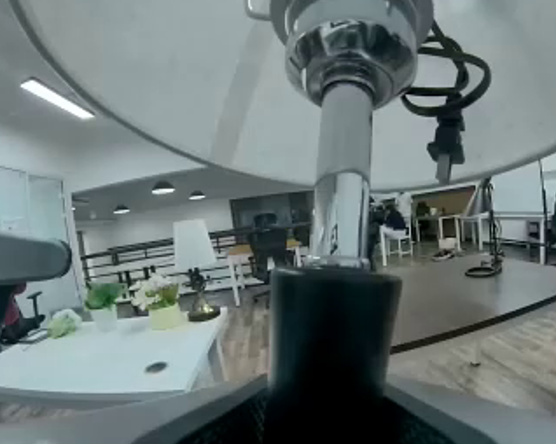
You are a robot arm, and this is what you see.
Need depth of pixel (90,187) from the camera. Use m. A rough figure will do. Answer in JSON.
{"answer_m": 4.1}
Order pixel (158,158) and pixel (483,369) by distance to the camera: which is closest? Answer in JSON.
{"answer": "pixel (483,369)"}
What depth does the camera see pixel (544,385) at? Use m. A rough figure will do. Answer in JSON.
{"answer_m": 0.9}
Report the depth value at pixel (236,367). Use m. A rough figure will do. Answer in JSON.
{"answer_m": 1.8}
How far does pixel (469,266) lie from the point of view of this shot? Use m. A rough figure will do. Answer in JSON.
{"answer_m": 1.1}
I'm checking: pixel (341,131) further than 0.15 meters from the camera? Answer in JSON.
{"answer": false}
